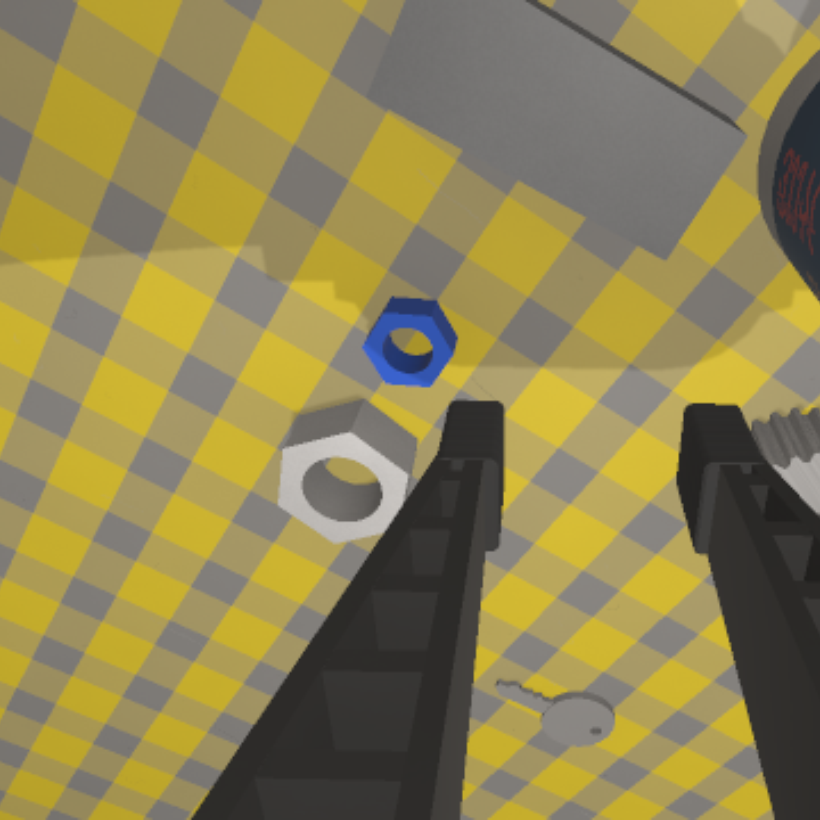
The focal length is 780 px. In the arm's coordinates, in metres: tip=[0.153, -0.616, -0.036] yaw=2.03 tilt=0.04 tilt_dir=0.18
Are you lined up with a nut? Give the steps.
Nut: at (402, 361)
Going straight down, the gripper lands at: (583, 320)
Offset right in the image ≈ -0.045 m
Offset up in the image ≈ -0.010 m
Image right, in the arm's axes = (cos(yaw), sin(yaw)) = (cos(2.03), sin(2.03)) = (-0.443, 0.896)
Image up, in the arm's axes = (-sin(yaw), cos(yaw)) = (-0.896, -0.443)
Move = offset right × image right + offset up × image up = -0.045 × (-0.443, 0.896) + (-0.010) × (-0.896, -0.443) = (0.029, -0.036) m
Target = tip + move = (0.153, -0.616) + (0.029, -0.036) = (0.182, -0.652) m
Distance to move = √(0.029² + (-0.036)²) = 0.046 m
Lined up (within 0.02 m)? 0.046 ≥ 0.02, so no
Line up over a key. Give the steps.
Key: at (566, 714)
Going straight down, the gripper lands at: (583, 320)
Offset right in the image ≈ -0.001 m
Offset up in the image ≈ -0.144 m
Image right, in the arm's axes = (cos(yaw), sin(yaw)) = (cos(2.03), sin(2.03)) = (-0.443, 0.896)
Image up, in the arm's axes = (-sin(yaw), cos(yaw)) = (-0.896, -0.443)
Move = offset right × image right + offset up × image up = -0.001 × (-0.443, 0.896) + (-0.144) × (-0.896, -0.443) = (0.129, 0.063) m
Target = tip + move = (0.153, -0.616) + (0.129, 0.063) = (0.282, -0.553) m
Distance to move = √(0.129² + 0.063²) = 0.144 m
Lined up already (within 0.02 m)? 0.144 ≥ 0.02, so no
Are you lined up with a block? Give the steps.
Block: at (559, 112)
Going straight down, the gripper lands at: (583, 320)
Offset right in the image ≈ -0.008 m
Offset up in the image ≈ 0.052 m
Image right, in the arm's axes = (cos(yaw), sin(yaw)) = (cos(2.03), sin(2.03)) = (-0.443, 0.896)
Image up, in the arm's axes = (-sin(yaw), cos(yaw)) = (-0.896, -0.443)
Move = offset right × image right + offset up × image up = -0.008 × (-0.443, 0.896) + 0.052 × (-0.896, -0.443) = (-0.043, -0.030) m
Target = tip + move = (0.153, -0.616) + (-0.043, -0.030) = (0.110, -0.646) m
Distance to move = √((-0.043)² + (-0.030)²) = 0.052 m
Lined up (within 0.02 m)? 0.052 ≥ 0.02, so no
